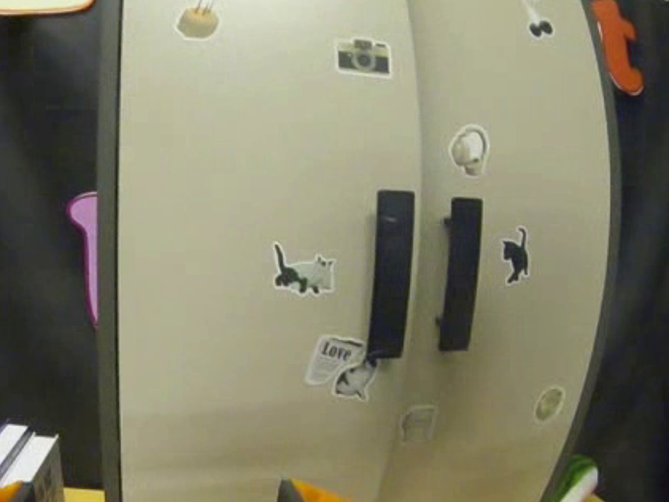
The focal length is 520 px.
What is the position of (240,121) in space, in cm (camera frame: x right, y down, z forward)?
(-6.7, -11.3, 37.3)

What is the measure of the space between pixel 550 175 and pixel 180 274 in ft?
1.17

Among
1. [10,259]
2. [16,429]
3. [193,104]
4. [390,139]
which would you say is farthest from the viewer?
[10,259]

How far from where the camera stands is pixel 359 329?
414 mm

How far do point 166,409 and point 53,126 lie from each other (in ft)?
1.68

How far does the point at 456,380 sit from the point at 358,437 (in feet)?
0.35

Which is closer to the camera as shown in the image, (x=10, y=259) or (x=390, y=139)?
(x=390, y=139)

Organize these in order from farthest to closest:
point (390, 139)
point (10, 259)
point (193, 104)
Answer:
point (10, 259) → point (390, 139) → point (193, 104)

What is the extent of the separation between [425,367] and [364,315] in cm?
8.3

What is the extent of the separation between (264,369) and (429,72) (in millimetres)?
316

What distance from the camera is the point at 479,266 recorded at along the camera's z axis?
408 millimetres

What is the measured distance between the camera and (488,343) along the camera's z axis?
0.45 meters

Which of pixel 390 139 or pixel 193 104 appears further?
pixel 390 139

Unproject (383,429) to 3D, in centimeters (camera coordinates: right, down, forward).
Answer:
(5.3, 17.7, 43.2)

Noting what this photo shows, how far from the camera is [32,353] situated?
655 mm

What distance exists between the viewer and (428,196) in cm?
42.1

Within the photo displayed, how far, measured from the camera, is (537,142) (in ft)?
1.48

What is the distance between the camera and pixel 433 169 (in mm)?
421

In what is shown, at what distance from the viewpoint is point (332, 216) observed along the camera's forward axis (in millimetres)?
399

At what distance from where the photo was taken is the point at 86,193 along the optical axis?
0.66 metres

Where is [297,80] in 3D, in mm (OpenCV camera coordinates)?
(-21, -153, 384)

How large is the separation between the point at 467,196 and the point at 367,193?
0.309ft
